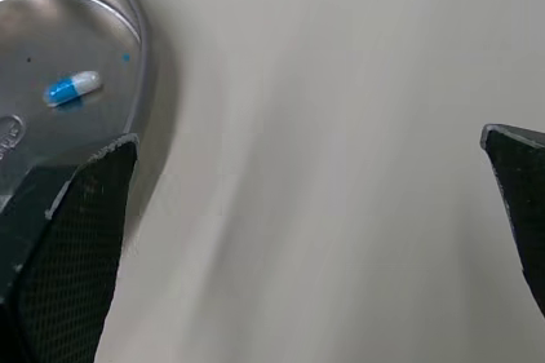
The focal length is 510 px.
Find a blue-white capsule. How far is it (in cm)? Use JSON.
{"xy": [66, 89], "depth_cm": 18.8}
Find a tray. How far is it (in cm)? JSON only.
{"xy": [7, 21], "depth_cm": 20.7}
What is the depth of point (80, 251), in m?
0.07
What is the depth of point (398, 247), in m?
0.16
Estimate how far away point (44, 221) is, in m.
0.06
